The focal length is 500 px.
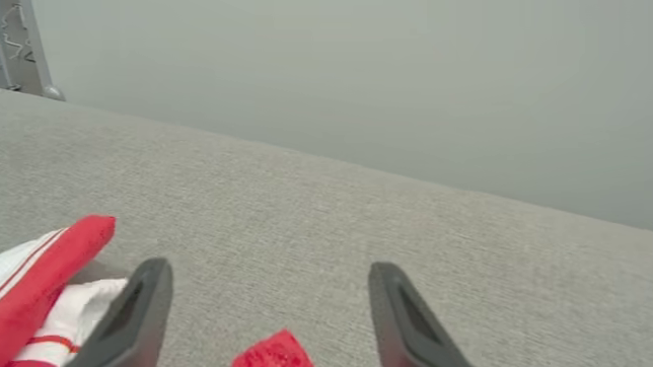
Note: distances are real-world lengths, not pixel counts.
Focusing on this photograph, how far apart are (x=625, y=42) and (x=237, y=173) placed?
375 millimetres

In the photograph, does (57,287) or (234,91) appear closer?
(57,287)

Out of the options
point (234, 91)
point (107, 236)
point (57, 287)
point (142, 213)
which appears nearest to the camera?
point (57, 287)

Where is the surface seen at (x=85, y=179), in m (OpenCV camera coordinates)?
(-0.173, -0.003, 0.340)

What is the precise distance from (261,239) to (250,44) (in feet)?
1.299

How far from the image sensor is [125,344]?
7.8cm

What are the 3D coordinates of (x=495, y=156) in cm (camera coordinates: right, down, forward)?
(18.5, -2.8, 59.0)

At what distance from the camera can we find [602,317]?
0.277m

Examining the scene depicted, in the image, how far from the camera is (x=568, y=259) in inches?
12.80

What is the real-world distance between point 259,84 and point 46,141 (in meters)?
0.318

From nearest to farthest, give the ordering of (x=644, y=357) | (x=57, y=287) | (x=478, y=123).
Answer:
(x=57, y=287) < (x=644, y=357) < (x=478, y=123)

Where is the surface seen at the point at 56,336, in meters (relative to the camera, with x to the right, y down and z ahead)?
(-0.113, 0.064, 0.190)

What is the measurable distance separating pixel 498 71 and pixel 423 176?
0.148m

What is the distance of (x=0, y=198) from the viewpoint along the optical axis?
312 mm

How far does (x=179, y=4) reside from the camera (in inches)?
25.31

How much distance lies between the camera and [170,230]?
29.8 centimetres

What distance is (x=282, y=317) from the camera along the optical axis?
0.810 ft

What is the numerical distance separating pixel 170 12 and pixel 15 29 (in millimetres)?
1663

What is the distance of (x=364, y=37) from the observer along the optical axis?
22.77 inches

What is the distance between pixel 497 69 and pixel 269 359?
1.463ft

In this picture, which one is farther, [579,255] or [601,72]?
[601,72]

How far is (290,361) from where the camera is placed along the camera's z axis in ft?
0.615
